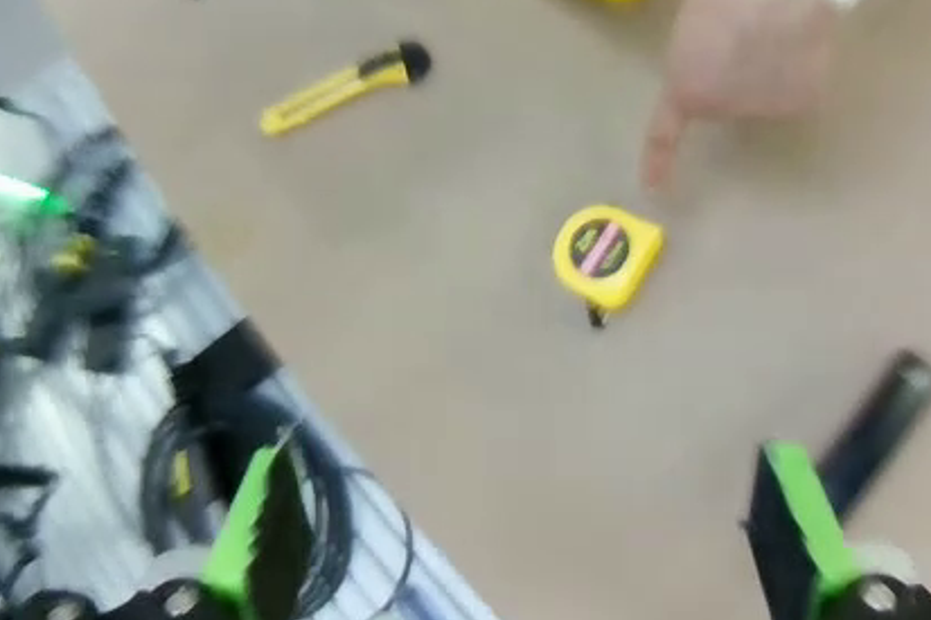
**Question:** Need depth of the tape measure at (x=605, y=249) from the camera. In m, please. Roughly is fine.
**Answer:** approx. 0.50m

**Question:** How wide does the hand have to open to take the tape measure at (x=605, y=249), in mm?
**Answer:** approx. 59mm

